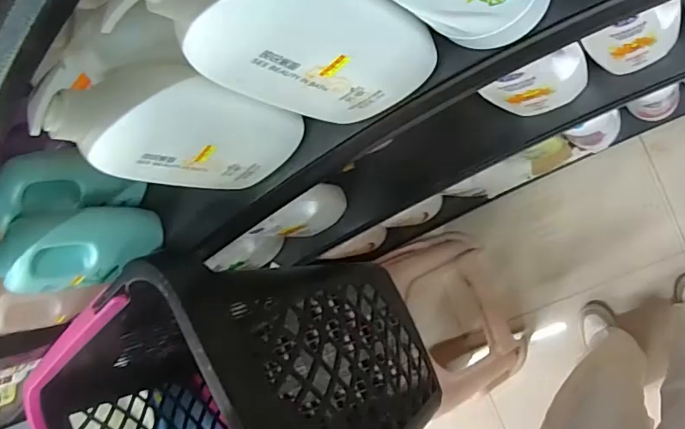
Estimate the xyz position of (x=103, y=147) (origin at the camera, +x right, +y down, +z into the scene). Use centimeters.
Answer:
(-17.9, -5.4, 36.3)

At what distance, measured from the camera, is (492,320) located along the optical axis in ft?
3.71

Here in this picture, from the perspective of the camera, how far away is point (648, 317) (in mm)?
1044

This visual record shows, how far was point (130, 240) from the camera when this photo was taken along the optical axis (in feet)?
1.87

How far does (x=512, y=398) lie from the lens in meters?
1.24

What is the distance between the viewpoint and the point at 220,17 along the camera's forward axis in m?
0.28

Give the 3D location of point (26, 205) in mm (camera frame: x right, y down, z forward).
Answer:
(-338, -24, 488)

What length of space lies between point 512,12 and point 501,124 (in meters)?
0.42

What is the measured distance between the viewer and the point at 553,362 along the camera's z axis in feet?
3.87

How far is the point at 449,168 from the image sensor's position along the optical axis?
2.598ft

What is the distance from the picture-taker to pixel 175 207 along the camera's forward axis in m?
0.60

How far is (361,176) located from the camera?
2.800ft

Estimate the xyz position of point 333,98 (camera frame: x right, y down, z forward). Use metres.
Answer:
(-0.009, -0.084, 0.381)
